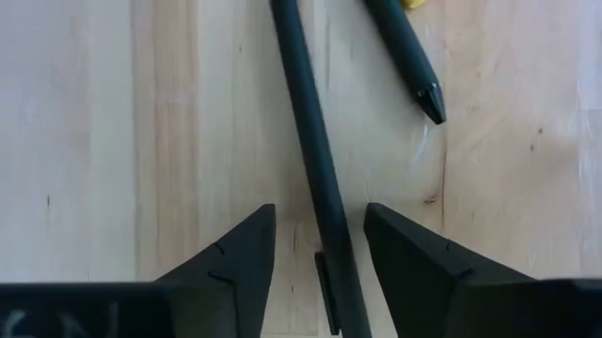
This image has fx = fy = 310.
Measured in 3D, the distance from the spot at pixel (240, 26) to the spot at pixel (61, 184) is 9.1cm.
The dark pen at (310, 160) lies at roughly 10.3cm from the camera.
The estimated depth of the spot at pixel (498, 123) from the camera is 9.9cm.
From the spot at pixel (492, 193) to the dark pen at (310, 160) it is 6.1cm.
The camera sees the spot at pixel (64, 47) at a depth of 11.4cm.
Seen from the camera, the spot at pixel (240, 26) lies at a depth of 10.8cm.
